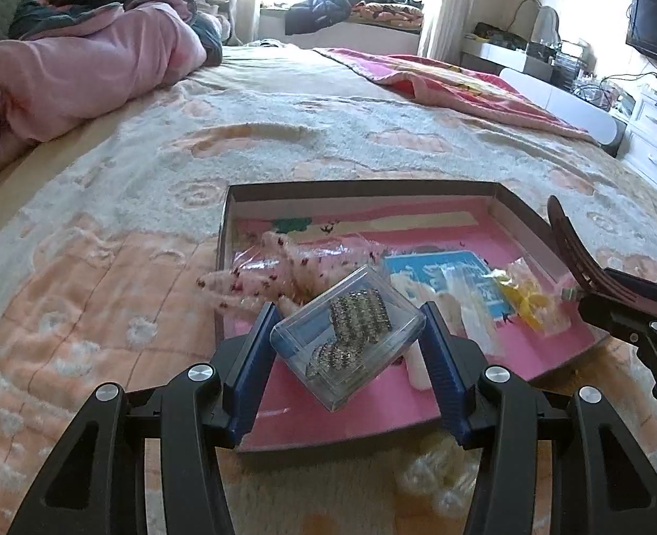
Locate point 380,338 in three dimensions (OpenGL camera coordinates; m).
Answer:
(0.015, -0.022, -0.098)

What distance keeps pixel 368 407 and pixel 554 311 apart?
166 mm

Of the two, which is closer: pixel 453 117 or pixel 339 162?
pixel 339 162

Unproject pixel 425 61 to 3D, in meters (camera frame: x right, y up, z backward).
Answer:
(0.493, 1.048, -1.403)

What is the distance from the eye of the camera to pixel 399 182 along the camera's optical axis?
314 millimetres

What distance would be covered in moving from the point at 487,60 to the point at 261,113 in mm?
2492

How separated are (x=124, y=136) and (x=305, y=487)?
0.51m

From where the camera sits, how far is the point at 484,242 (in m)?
0.30

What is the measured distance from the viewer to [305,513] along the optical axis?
0.408 feet

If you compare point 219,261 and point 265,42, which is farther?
point 265,42

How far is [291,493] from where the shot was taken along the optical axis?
13.2cm

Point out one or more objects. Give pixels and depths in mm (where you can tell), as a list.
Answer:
- small clear plastic box (347,339)
- bed (107,265): 235 mm
- pale pink spotted fabric bow (289,265): 189 mm
- blue card (433,265): 267 mm
- shallow tray (364,188): 308 mm
- pink quilt (54,82)

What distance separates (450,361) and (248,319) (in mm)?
107

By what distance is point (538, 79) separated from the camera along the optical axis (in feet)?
5.17

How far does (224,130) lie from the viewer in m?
0.44

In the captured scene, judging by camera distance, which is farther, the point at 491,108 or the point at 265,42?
the point at 265,42

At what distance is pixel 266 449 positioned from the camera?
0.12 metres

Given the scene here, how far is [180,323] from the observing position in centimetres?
20.5
